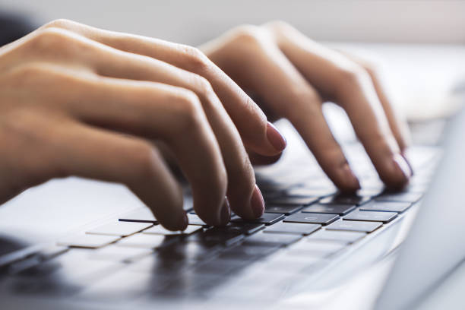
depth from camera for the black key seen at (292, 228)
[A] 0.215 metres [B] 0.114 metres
[A]
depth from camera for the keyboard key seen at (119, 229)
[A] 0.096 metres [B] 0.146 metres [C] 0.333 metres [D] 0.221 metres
[D]
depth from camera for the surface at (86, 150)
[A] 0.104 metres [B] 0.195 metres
[B]
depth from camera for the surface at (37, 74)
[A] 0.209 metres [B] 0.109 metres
[A]
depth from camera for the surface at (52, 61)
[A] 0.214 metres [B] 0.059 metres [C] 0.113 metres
[A]
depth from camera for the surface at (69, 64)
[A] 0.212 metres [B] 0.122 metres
[A]
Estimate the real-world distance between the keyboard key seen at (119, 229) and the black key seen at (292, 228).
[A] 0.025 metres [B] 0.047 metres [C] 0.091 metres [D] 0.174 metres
[B]
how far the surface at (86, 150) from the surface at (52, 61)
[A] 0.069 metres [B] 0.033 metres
[B]
